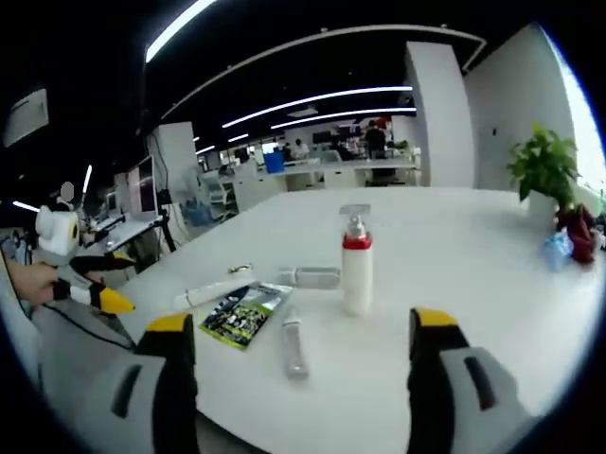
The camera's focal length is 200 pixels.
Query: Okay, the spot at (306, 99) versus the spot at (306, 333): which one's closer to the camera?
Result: The spot at (306, 333).
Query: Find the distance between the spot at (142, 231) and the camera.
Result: 544 mm.
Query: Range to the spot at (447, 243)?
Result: 402 mm.
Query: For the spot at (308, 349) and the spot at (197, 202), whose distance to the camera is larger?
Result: The spot at (197, 202).
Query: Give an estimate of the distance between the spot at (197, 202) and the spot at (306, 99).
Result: 3623 mm.
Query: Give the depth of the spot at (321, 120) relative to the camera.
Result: 5613 mm.
